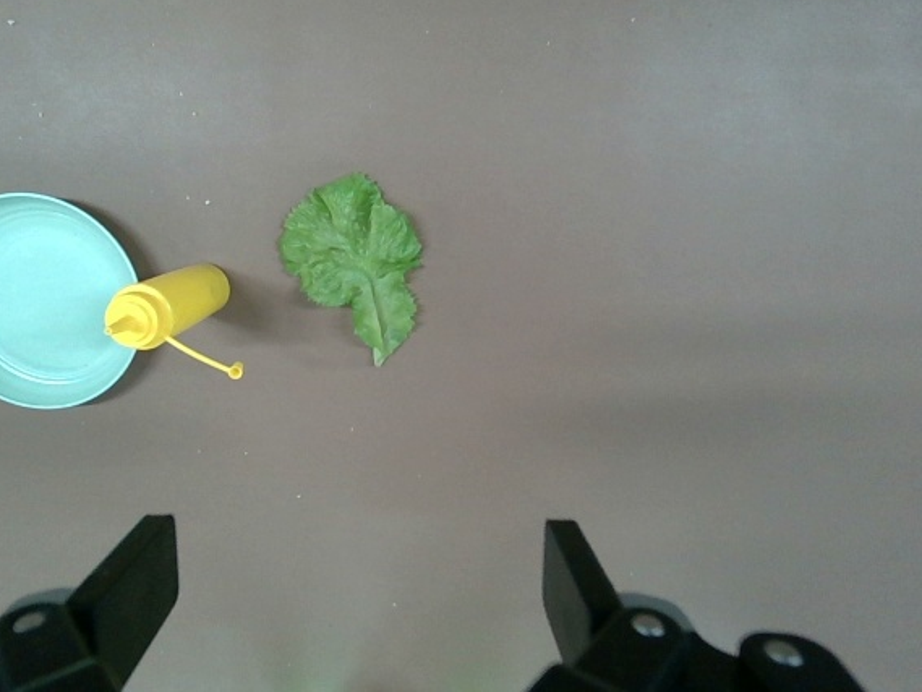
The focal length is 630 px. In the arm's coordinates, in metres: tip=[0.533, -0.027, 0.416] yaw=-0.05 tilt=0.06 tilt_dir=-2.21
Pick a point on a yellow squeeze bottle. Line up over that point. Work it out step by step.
Yellow squeeze bottle: at (149, 311)
Spot straight below the gripper: (406, 296)
Error right in the picture ≈ -0.172 m
Error up in the picture ≈ 0.013 m (measured in the arm's xy plane; from this camera angle, the point appears below the landing spot)
Picture right, in the arm's axes = (cos(yaw), sin(yaw)) = (cos(-0.05), sin(-0.05)) = (0.999, -0.050)
Picture up, in the arm's axes = (-sin(yaw), cos(yaw)) = (0.050, 0.999)
Move = error right × picture right + error up × picture up = -0.172 × (0.999, -0.050) + 0.013 × (0.050, 0.999) = (-0.171, 0.022) m
New position = tip + move = (0.533, -0.027) + (-0.171, 0.022) = (0.362, -0.005) m
Length of the move = √((-0.171)² + 0.022²) = 0.172 m
Lined up before the move (within 0.02 m)? 0.172 ≥ 0.02, so no
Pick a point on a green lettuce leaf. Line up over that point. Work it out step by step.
Green lettuce leaf: at (350, 247)
Spot straight below the gripper: (406, 296)
Error right in the picture ≈ -0.047 m
Error up in the picture ≈ 0.046 m
Picture right, in the arm's axes = (cos(yaw), sin(yaw)) = (cos(-0.05), sin(-0.05)) = (0.999, -0.050)
Picture up, in the arm's axes = (-sin(yaw), cos(yaw)) = (0.050, 0.999)
Move = error right × picture right + error up × picture up = -0.047 × (0.999, -0.050) + 0.046 × (0.050, 0.999) = (-0.045, 0.048) m
New position = tip + move = (0.533, -0.027) + (-0.045, 0.048) = (0.488, 0.021) m
Length of the move = √((-0.045)² + 0.048²) = 0.066 m
Lined up before the move (within 0.02 m)? 0.066 ≥ 0.02, so no
